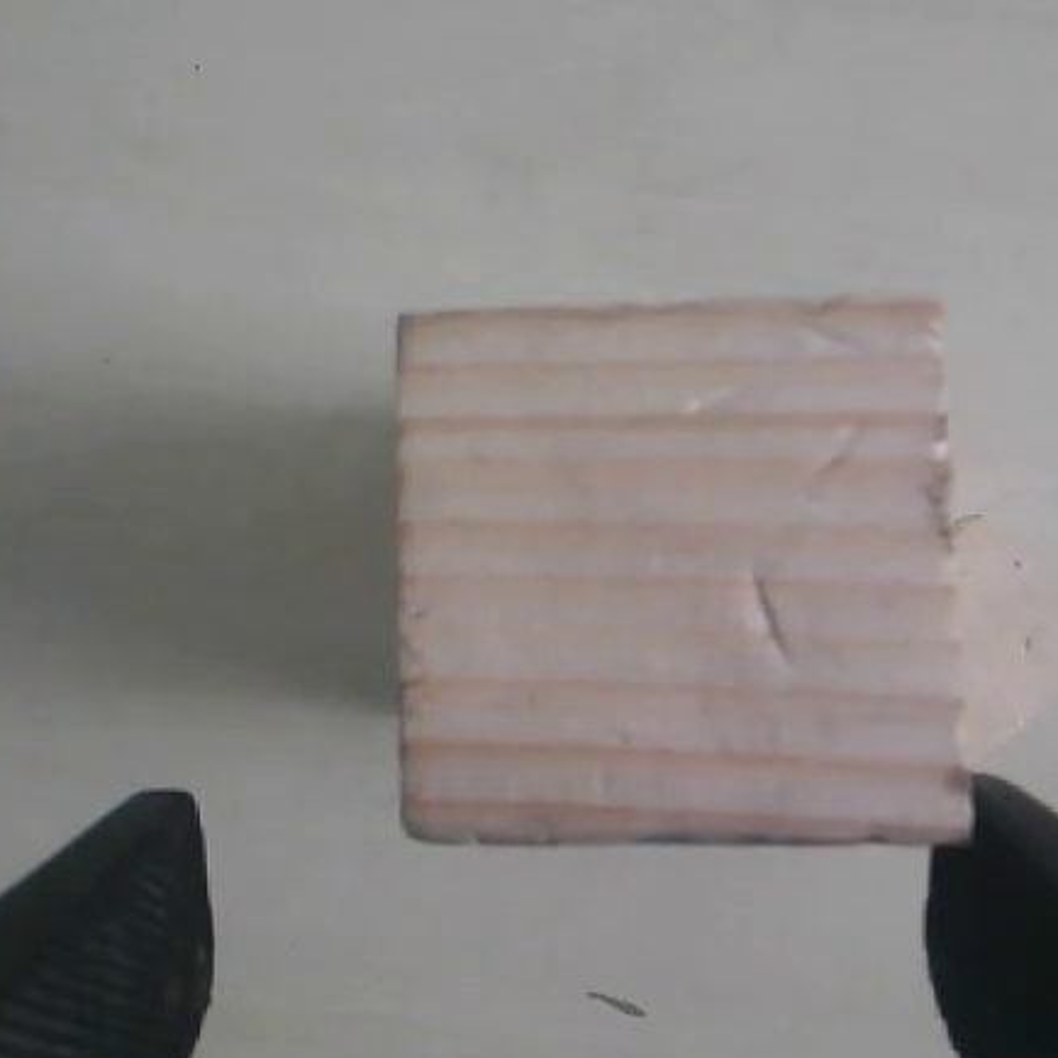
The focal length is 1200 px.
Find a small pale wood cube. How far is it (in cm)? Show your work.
Position in the image: (681, 586)
Endpoints: (402, 578), (948, 570)
Size in the image = √((948 - 402)² + (578 - 570)²) = 546 px
Real size ≈ 4.5 cm
Distance from the camera = focal length × real size / size in the image = 1200 × 4.5 / 546 = 9.9 cm
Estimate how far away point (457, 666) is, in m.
0.10
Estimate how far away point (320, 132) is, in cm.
31.3
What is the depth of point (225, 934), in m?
0.30
